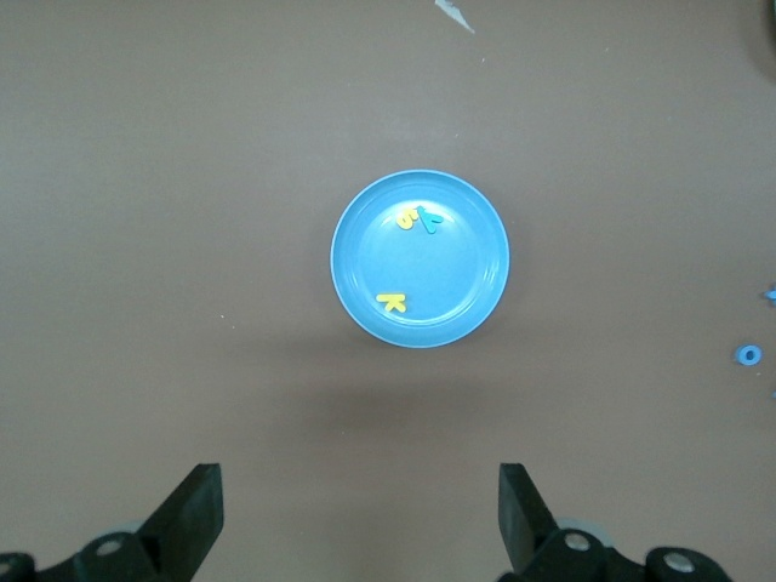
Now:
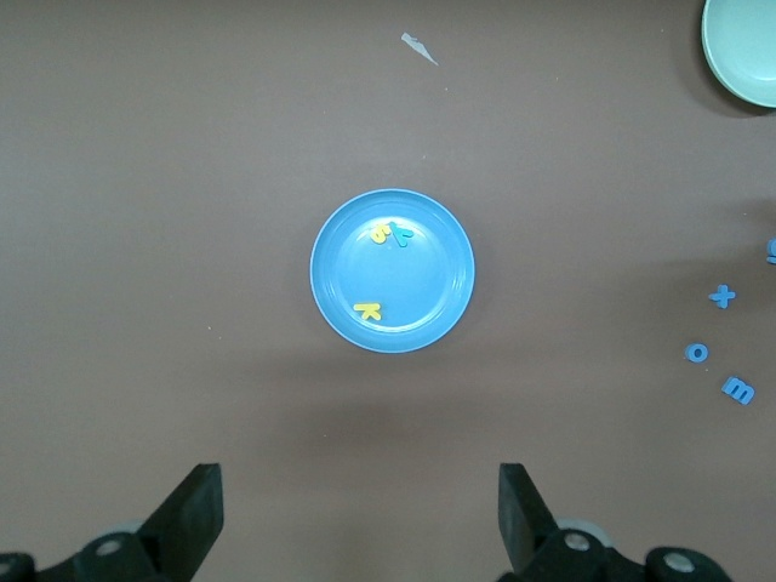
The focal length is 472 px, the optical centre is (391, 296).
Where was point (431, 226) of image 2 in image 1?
[462, 211]
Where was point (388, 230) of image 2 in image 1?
[416, 215]
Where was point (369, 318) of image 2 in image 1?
[393, 310]
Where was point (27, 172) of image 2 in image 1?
[30, 146]
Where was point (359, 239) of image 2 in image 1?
[384, 224]
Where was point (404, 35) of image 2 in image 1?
[438, 0]
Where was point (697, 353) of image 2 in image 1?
[750, 355]
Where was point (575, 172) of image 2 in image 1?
[622, 154]
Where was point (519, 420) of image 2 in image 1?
[551, 422]
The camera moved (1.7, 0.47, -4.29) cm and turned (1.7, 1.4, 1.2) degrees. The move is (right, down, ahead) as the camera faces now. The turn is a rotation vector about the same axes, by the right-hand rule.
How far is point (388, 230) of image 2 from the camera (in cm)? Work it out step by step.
In image 1: (416, 215)
Lens distortion: small
Corrected for the turn = (416, 215) rotated by (-1.7, -1.4, -1.2) degrees = (403, 229)
Disparity in x = 403 − 388 = 15 px
Pixels from centre = 403 − 391 = 12 px
Depth = (focal length × move right − pixels from centre × move ahead) / disparity = (472 × 1.7 − 12 × (-4.29)) / 15 = (802.4 − (-51.48)) / 15 = 853.88 / 15 = 56.9 cm
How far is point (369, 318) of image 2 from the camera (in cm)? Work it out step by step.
In image 1: (393, 310)
Lens distortion: small
Corrected for the turn = (393, 310) rotated by (-1.7, -1.4, -1.2) degrees = (382, 324)
Disparity in x = 382 − 369 = 13 px
Pixels from centre = 382 − 391 = -9 px
Depth = (focal length × move right − pixels from centre × move ahead) / disparity = (472 × 1.7 − (-9) × (-4.29)) / 13 = (802.4 − 38.61) / 13 = 763.79 / 13 = 58.8 cm
